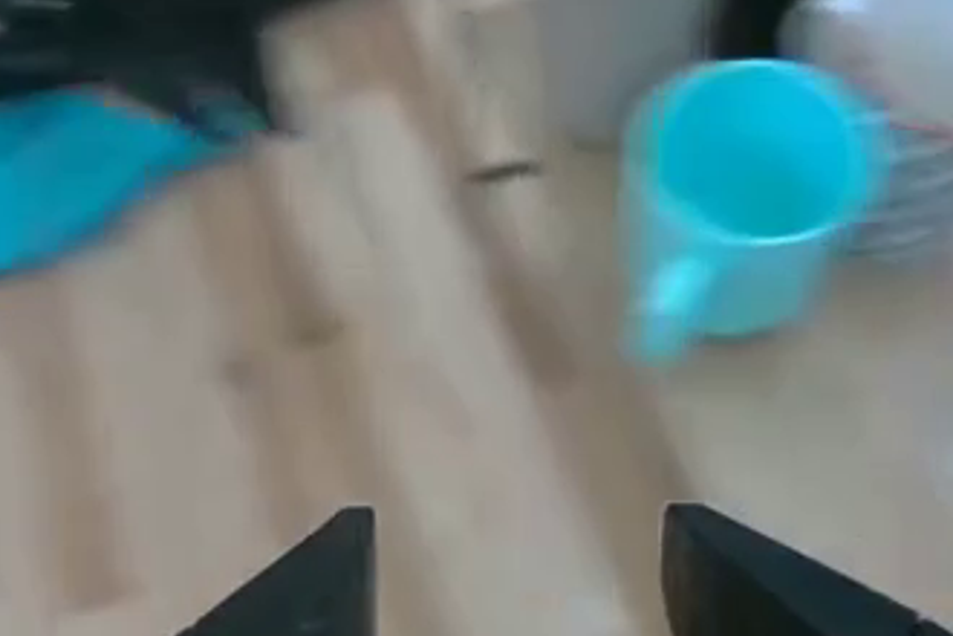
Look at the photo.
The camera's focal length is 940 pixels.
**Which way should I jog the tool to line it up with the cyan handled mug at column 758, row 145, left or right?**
Looks like right.

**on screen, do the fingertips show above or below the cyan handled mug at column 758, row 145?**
In the image, the fingertips are below the cyan handled mug at column 758, row 145.

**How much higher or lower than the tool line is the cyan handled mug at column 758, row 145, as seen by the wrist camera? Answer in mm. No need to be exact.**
The cyan handled mug at column 758, row 145 is 10 mm up.

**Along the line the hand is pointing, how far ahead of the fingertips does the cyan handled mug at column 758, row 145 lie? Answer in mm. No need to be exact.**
Around 299 mm forward.

